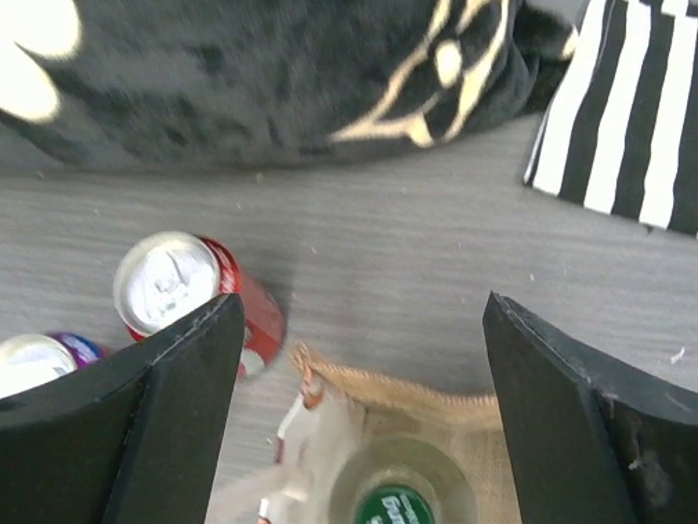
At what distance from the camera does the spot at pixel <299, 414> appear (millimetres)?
The depth is 210 mm.
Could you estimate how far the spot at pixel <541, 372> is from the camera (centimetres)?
Around 10.1 cm.
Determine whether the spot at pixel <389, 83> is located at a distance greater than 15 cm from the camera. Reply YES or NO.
YES.
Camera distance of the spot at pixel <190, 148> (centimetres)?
It's about 32.4 cm away.
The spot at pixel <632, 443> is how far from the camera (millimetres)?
The spot at pixel <632, 443> sits about 65 mm away.
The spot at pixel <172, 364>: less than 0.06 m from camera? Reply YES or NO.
NO.
